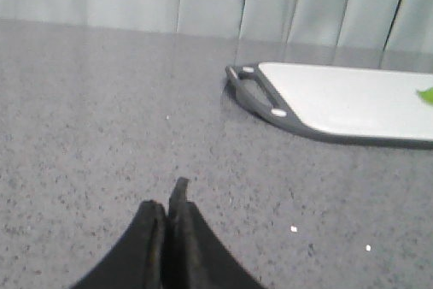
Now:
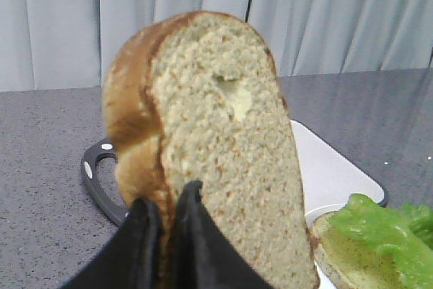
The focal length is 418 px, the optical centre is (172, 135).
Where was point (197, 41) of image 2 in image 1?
out of view
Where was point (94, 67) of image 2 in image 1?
[236, 17]
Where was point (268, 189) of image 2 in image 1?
out of view
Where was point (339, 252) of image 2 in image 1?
out of view
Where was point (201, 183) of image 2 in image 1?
out of view
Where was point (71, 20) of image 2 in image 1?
out of view
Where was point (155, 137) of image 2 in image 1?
out of view
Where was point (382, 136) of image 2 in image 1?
out of view
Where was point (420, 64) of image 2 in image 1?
out of view
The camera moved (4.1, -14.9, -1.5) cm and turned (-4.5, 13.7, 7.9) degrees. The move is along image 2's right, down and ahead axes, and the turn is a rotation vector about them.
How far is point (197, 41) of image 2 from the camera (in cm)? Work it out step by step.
Match in image 1: out of view, so can't triangulate
Estimated depth ≈ 13.8 cm
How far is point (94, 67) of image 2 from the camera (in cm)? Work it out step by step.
Match in image 1: (236, 17)
Lens distortion: small
Corrected for the turn = (236, 17) rotated by (4.5, -13.7, -7.9) degrees = (117, -20)
Disparity in y = -20 - 67 = -87 px
Pixels from centre = -20 - 135 = -155 px
Depth = (focal length · move down - pixels from centre · move ahead) / disparity = (418 · (-14.9) - (-155) · (-1.5)) / (-87) = (-6228.2 - 232.5) / (-87) = -6460.7 / (-87) = 74.3 cm
